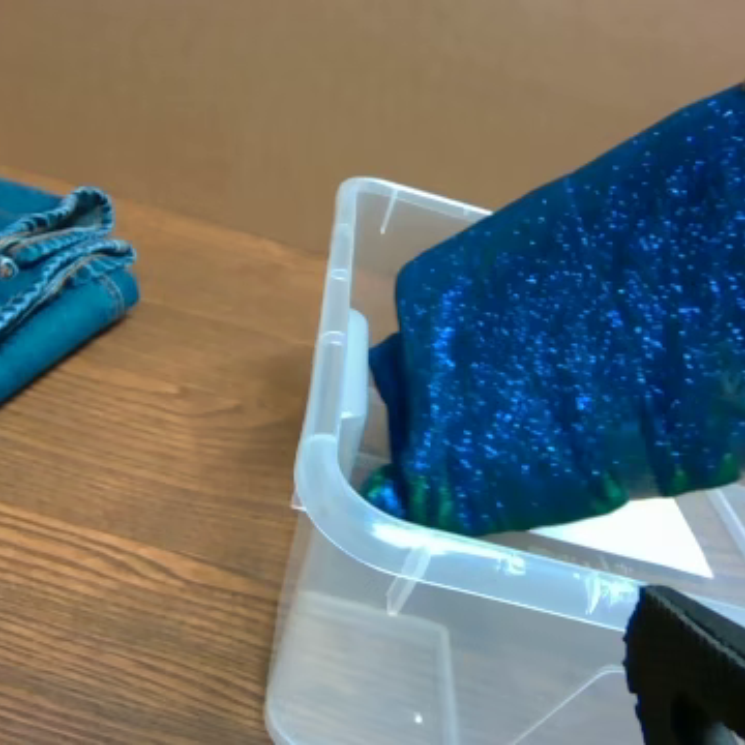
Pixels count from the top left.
How do I get my jaws over to the container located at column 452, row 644? Need all three directions. Reply in plain English.
Approximately 42 mm to the right, 73 mm down and 60 mm forward.
